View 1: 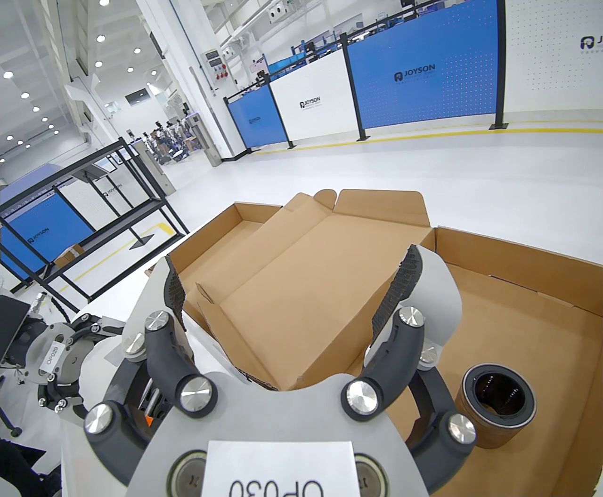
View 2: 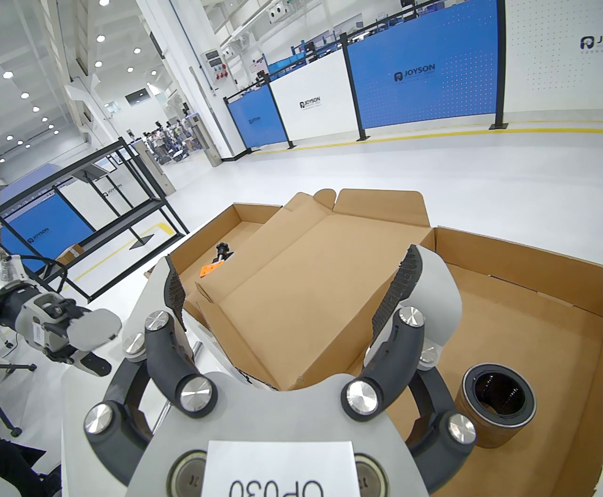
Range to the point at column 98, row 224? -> 336.2 cm
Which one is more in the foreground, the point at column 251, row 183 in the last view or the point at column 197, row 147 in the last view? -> the point at column 251, row 183 in the last view
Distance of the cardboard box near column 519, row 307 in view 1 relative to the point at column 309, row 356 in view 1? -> 27.0 cm
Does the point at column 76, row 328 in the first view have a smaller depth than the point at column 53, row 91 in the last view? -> yes
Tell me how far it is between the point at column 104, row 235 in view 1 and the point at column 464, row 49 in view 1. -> 325.6 cm
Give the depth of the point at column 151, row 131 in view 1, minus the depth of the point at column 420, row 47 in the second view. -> 345.4 cm
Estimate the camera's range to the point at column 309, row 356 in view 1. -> 25.6 cm
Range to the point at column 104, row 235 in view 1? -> 167.9 cm
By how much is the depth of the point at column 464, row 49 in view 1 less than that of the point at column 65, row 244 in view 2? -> 138.6 cm
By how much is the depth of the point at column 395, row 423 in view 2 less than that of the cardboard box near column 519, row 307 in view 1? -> 3.5 cm
